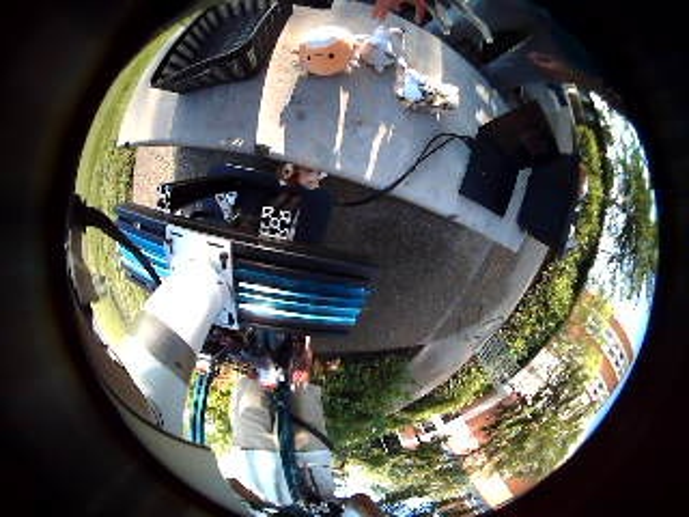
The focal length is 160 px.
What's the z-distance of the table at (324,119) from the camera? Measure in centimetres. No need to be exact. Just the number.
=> 32
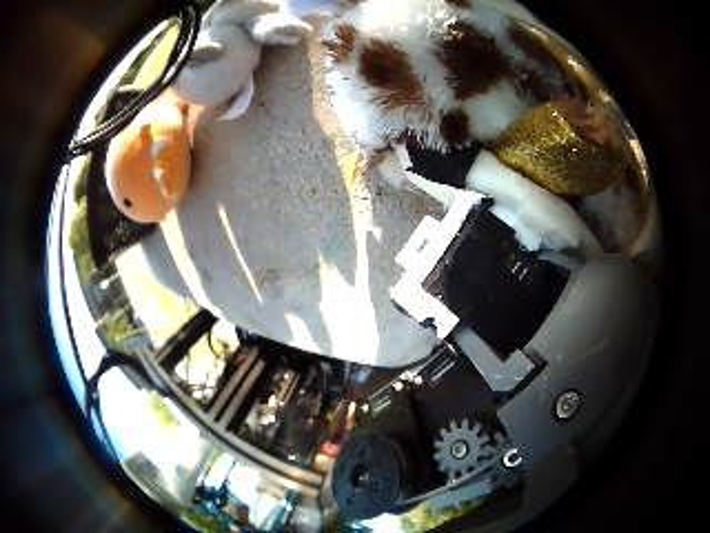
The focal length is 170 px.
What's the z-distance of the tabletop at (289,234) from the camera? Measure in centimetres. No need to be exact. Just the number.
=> 13
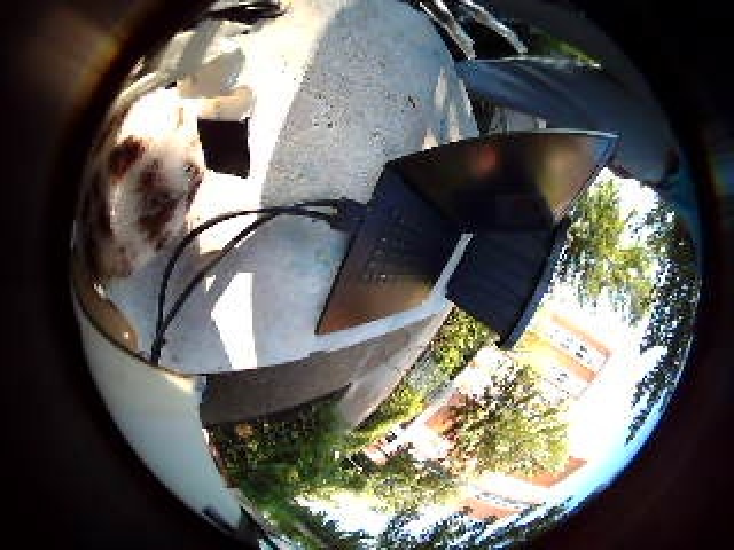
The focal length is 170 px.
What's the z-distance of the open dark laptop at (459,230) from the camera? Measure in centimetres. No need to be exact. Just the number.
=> 43
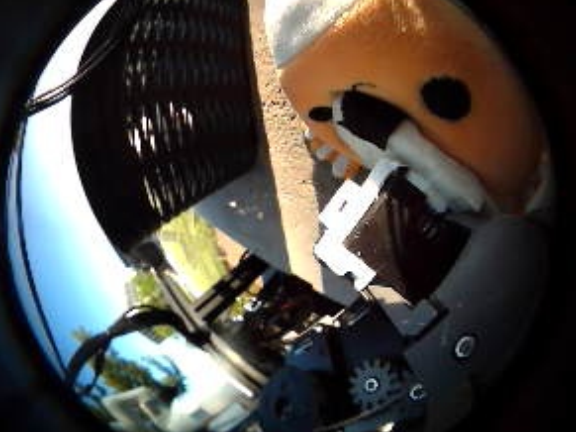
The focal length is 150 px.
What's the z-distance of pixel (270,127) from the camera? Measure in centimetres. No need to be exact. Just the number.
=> 12
